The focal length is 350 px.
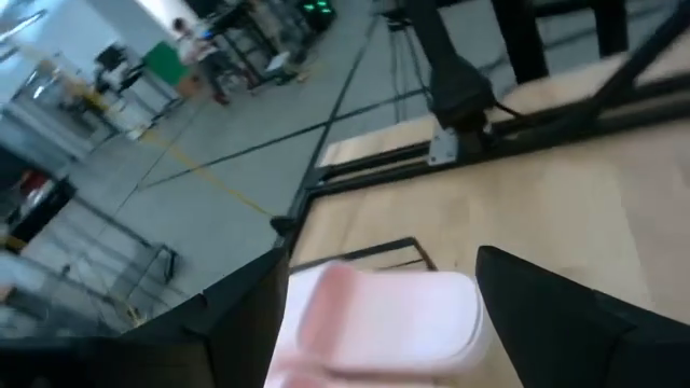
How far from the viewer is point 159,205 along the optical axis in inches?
147.65

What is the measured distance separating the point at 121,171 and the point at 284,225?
5168mm

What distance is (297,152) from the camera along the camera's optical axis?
2878 millimetres

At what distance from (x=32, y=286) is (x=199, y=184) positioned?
1.59 meters

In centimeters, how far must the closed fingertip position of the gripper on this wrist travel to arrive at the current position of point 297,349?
22.6

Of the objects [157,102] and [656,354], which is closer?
[656,354]

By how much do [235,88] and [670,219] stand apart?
16.383ft

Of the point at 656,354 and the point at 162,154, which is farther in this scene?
the point at 162,154

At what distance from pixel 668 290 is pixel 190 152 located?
4.69m

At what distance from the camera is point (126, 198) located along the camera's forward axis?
421.0cm

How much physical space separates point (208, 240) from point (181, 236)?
1.507 feet

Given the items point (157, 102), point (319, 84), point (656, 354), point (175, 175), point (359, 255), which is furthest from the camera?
point (157, 102)

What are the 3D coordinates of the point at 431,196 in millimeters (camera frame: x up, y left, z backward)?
(1, -144, -598)

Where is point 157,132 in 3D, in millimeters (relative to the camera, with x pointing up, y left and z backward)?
(990, 2866, -5236)

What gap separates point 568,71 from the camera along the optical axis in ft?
2.03

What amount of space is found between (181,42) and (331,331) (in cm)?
513.4

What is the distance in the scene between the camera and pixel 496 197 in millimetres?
526

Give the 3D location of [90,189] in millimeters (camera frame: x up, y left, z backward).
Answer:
(121, 3733, -5003)

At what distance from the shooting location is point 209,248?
2.60 meters

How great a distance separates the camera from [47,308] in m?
2.17

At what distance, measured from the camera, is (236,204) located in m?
2.83

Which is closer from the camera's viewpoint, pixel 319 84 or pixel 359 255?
pixel 359 255

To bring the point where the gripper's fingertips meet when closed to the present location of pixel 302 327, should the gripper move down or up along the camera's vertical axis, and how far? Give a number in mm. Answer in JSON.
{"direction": "down", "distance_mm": 96}

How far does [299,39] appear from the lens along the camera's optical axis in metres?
4.38

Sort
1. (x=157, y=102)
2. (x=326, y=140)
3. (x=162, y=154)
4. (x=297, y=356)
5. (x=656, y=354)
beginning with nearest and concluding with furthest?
1. (x=656, y=354)
2. (x=297, y=356)
3. (x=326, y=140)
4. (x=162, y=154)
5. (x=157, y=102)

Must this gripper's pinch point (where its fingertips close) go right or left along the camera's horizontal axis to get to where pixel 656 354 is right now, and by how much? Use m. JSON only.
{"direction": "right", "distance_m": 0.036}

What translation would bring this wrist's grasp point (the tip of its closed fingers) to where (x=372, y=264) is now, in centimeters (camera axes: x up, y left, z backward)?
(-9.1, -3.1, -46.4)
